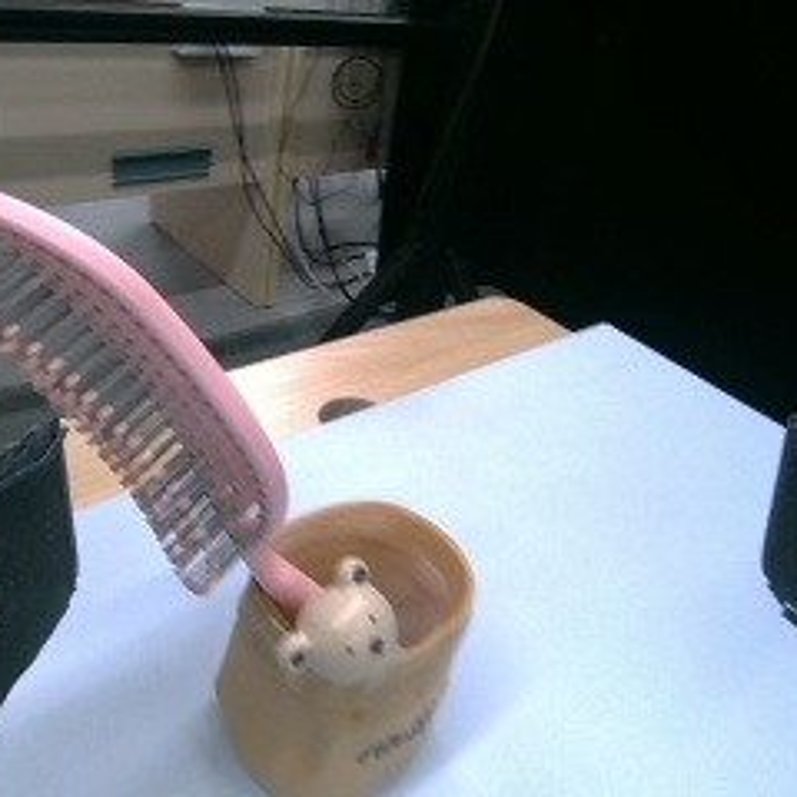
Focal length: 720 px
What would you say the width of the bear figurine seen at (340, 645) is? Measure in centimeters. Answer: 2.7
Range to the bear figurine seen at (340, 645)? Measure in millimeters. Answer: 193
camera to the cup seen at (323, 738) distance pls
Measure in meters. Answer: 0.225
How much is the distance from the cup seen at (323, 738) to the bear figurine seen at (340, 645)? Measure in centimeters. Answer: 5.2
